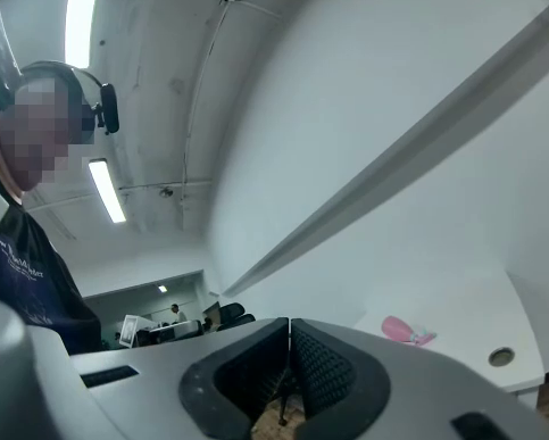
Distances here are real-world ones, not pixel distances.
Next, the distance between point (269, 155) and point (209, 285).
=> 3.01 m
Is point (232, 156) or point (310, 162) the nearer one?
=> point (310, 162)
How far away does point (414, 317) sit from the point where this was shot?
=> 0.67 m
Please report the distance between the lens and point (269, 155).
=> 1.34 m
